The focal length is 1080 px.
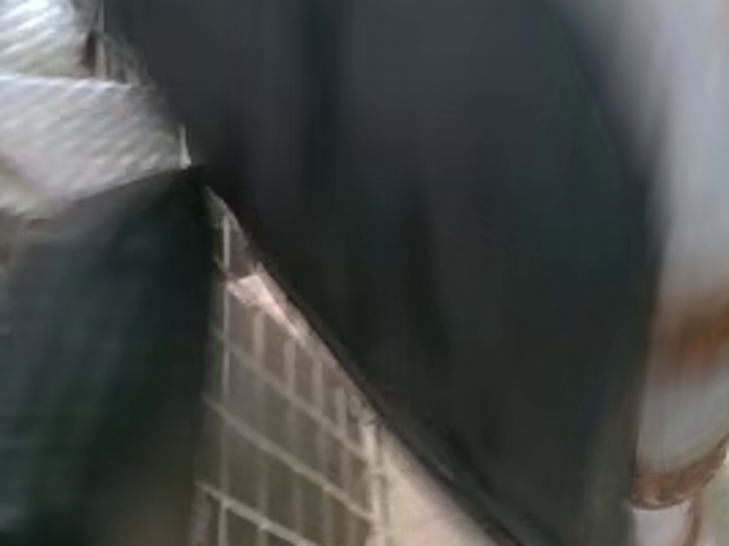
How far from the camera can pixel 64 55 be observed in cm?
11.6

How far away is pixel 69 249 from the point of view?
89mm

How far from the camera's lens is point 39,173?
0.12 m

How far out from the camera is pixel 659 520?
100mm

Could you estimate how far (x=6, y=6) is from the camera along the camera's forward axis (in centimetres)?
11.2

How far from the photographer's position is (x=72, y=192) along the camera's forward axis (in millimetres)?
124
